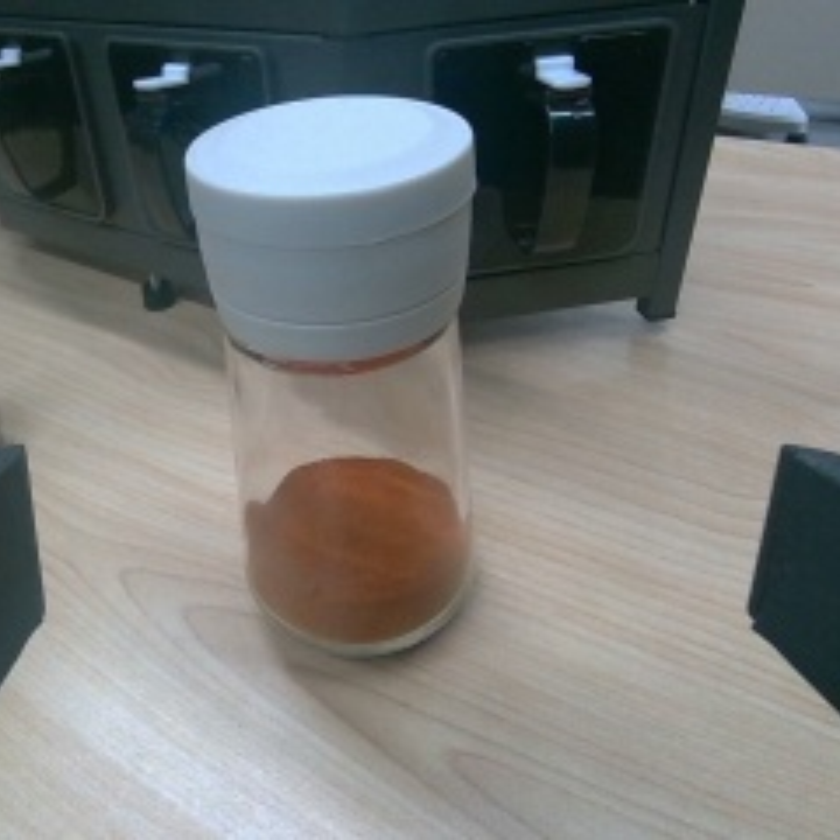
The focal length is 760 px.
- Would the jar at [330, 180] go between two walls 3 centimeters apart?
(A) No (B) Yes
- (A) No
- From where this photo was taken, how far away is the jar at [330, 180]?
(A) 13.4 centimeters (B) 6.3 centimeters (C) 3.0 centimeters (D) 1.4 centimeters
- (A) 13.4 centimeters
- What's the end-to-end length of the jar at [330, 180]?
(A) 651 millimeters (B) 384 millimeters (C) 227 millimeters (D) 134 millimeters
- (D) 134 millimeters
